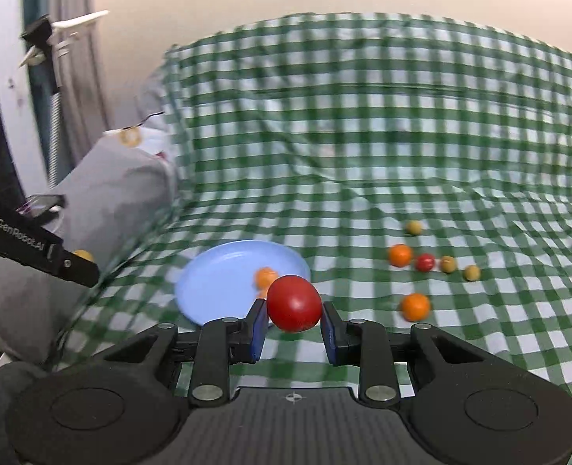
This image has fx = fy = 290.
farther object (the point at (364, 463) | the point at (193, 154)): the point at (193, 154)
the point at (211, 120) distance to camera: 0.685 m
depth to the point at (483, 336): 0.297 m
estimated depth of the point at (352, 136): 0.647 m
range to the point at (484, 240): 0.453 m
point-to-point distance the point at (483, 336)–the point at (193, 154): 0.685 m
